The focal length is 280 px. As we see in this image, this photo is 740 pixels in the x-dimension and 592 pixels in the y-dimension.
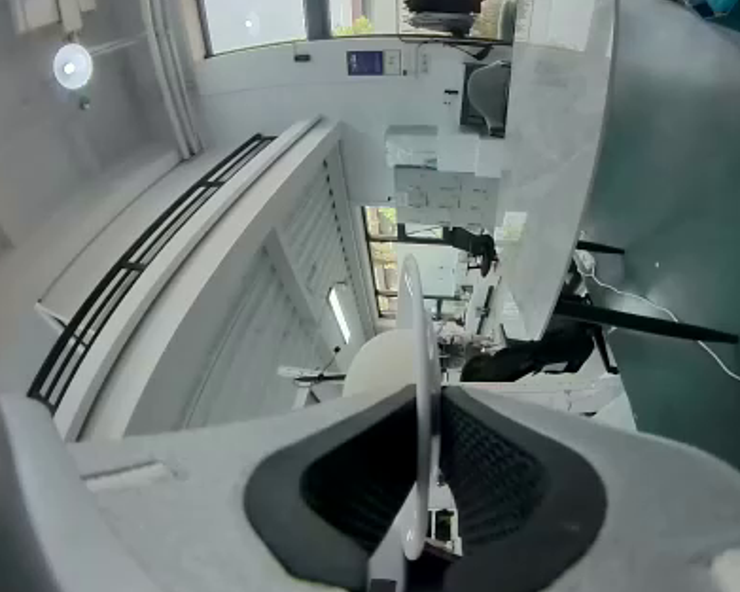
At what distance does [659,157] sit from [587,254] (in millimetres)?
765

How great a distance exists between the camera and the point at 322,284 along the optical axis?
4.415 m

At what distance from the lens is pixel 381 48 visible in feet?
8.627

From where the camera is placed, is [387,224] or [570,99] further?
[387,224]

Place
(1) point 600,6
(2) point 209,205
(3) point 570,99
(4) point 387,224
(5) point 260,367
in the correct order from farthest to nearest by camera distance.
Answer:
(4) point 387,224 → (5) point 260,367 → (2) point 209,205 → (3) point 570,99 → (1) point 600,6

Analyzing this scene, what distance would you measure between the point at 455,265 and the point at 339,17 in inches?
175.93

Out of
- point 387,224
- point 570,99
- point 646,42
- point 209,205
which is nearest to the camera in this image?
point 570,99

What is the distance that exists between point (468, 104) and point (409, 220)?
1.803m

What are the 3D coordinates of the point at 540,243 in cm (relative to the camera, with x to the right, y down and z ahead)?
(40.9, -12.1, 60.3)

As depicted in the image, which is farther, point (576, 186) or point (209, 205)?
point (209, 205)

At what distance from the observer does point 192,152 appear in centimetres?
400.5

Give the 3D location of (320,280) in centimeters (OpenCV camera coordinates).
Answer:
(-73.0, -21.6, 432.1)

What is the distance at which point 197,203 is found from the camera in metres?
2.906

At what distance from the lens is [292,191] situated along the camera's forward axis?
267.8 centimetres

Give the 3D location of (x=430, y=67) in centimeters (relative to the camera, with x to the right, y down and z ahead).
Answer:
(59.7, -267.0, 265.5)

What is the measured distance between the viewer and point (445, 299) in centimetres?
632.8

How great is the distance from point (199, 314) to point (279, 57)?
3326 mm

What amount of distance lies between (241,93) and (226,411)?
12.933 ft

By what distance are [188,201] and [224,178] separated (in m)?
0.493

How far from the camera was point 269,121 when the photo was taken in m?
3.682

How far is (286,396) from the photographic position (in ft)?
11.659

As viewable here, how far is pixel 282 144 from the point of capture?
2.858 m

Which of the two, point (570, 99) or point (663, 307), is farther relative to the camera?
point (663, 307)
